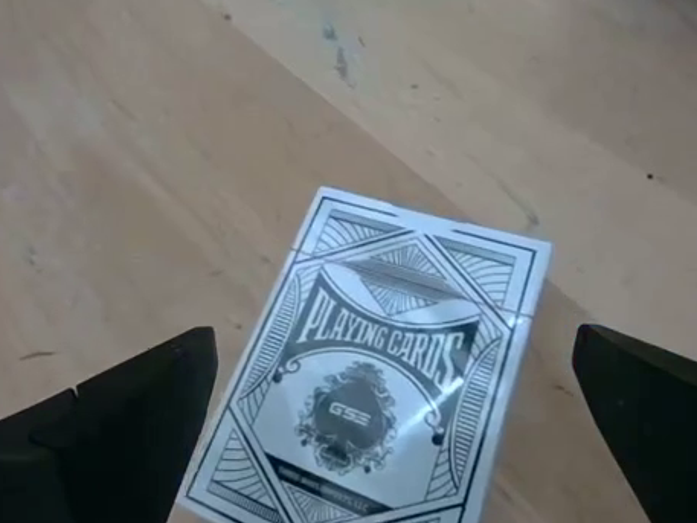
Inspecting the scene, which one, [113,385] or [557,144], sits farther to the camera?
[557,144]

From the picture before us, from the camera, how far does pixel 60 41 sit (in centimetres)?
22.3

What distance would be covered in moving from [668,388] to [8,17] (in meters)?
0.304

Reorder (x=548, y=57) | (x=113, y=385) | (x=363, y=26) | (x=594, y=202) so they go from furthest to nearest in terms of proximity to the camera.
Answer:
(x=363, y=26) > (x=548, y=57) > (x=594, y=202) > (x=113, y=385)

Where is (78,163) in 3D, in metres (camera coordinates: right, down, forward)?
(-0.105, -0.038, 0.189)

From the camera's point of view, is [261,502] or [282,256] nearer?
[261,502]

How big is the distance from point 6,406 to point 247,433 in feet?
0.264

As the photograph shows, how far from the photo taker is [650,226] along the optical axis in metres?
0.141

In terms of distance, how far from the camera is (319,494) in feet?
0.414

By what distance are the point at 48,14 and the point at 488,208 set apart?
0.229m

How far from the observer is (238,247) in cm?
16.2

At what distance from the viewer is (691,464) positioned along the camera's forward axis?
74mm

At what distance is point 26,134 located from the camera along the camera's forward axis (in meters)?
0.201

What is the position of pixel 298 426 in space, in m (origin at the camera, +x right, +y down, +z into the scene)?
(-0.014, 0.045, 0.134)

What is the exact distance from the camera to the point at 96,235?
0.570 ft

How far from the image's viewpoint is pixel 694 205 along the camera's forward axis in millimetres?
141

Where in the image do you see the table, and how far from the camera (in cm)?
[38,151], 19.6 cm

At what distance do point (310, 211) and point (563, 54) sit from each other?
4.15 inches
